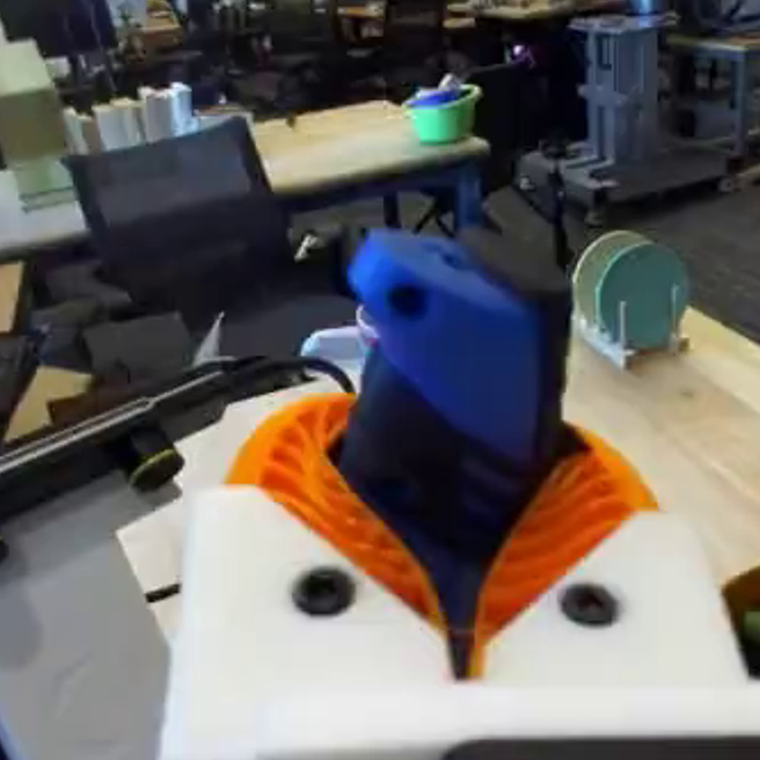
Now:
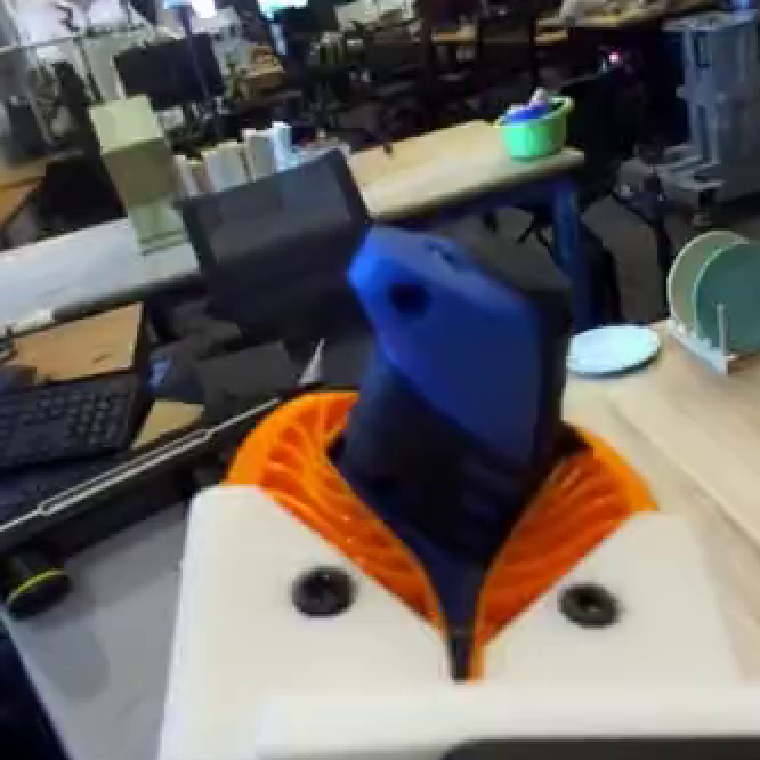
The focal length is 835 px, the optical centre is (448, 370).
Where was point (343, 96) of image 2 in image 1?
[244, 62]
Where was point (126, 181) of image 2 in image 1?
[8, 132]
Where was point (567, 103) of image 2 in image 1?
[475, 92]
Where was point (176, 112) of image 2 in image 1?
[62, 62]
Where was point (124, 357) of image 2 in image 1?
[3, 318]
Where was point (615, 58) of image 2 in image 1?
[519, 50]
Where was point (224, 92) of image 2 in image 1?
[117, 45]
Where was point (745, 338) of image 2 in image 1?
[643, 336]
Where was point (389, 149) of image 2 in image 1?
[292, 121]
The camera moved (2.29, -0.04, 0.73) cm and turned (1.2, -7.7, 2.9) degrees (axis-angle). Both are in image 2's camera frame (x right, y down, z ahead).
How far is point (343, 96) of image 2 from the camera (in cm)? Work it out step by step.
In image 1: (244, 62)
Lens distortion: small
Corrected for the turn = (244, 62) rotated by (-1.2, 7.7, -2.9) degrees = (347, 96)
Parallax in x = 347 - 343 = 4 px, too small to triangulate
Depth ≈ 544.8 cm
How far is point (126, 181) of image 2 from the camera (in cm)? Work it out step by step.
In image 1: (8, 132)
Lens distortion: small
Corrected for the turn = (8, 132) rotated by (-1.2, 7.7, -2.9) degrees = (134, 183)
Parallax in x = 134 - 126 = 8 px, too small to triangulate
Depth ≈ 240.8 cm
